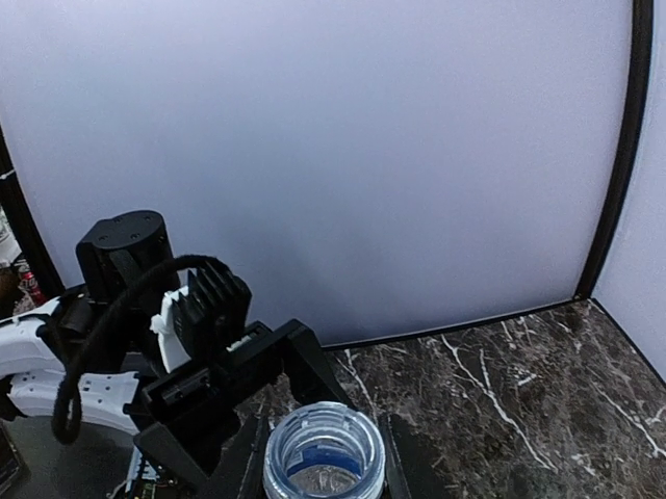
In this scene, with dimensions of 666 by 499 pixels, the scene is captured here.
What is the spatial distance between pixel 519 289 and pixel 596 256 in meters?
0.187

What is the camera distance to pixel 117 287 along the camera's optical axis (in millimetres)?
221

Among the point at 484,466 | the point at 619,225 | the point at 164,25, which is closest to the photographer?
the point at 164,25

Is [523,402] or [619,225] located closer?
[523,402]

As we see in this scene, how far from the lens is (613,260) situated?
541mm

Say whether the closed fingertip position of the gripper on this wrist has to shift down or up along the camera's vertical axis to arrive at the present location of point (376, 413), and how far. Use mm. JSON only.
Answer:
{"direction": "down", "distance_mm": 170}

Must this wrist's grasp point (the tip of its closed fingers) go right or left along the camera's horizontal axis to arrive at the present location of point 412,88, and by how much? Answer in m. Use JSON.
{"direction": "right", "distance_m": 0.111}

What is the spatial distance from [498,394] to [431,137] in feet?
1.229

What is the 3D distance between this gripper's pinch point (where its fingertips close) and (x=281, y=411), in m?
0.410

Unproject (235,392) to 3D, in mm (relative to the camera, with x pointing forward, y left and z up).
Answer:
(220, 58, -95)

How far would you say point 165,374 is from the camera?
0.216 metres

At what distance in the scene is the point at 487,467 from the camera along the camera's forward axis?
356 mm

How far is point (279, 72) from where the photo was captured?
37.9cm

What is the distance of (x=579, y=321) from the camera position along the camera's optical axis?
0.533 metres

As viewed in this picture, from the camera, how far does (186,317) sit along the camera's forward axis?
150mm

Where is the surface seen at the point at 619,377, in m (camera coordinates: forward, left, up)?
(0.415, -0.484, -0.208)

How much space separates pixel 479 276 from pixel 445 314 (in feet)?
0.306

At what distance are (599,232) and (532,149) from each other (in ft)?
0.883

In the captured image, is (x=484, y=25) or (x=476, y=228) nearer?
(x=484, y=25)

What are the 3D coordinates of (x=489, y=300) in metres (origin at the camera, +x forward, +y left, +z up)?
(0.610, -0.309, -0.094)

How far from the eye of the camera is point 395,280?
1.819ft

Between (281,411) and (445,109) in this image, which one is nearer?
(445,109)

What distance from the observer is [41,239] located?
0.448 m

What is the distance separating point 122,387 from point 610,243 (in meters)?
0.831

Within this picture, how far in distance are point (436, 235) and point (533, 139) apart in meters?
0.213

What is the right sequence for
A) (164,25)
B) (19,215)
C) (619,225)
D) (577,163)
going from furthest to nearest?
(619,225), (577,163), (19,215), (164,25)

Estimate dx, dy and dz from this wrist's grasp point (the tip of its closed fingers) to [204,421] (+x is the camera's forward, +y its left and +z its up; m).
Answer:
(0.115, 0.079, -0.062)
